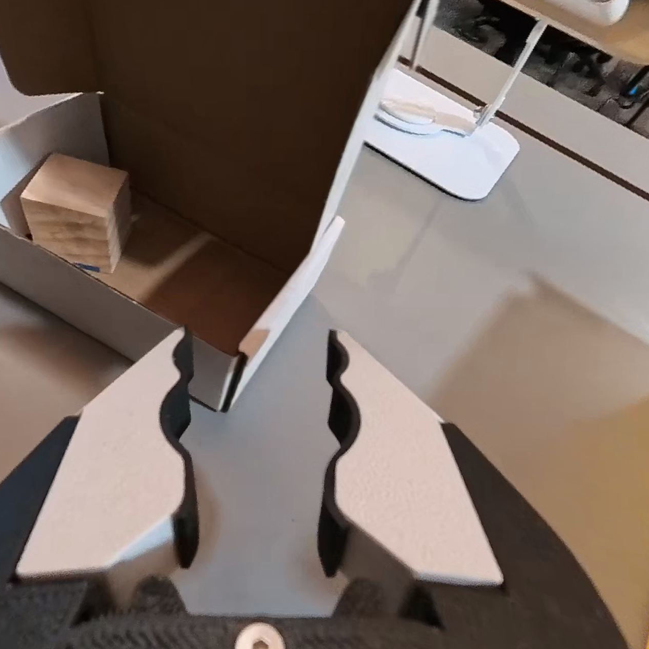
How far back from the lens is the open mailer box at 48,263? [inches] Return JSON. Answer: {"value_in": 6.3}
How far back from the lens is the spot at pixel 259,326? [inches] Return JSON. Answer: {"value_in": 6.3}
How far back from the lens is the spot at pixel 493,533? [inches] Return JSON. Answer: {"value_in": 2.7}
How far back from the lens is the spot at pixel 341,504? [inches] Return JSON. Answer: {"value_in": 2.8}
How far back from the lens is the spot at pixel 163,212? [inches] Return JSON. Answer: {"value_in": 10.0}
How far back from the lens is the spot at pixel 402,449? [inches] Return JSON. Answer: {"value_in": 3.4}
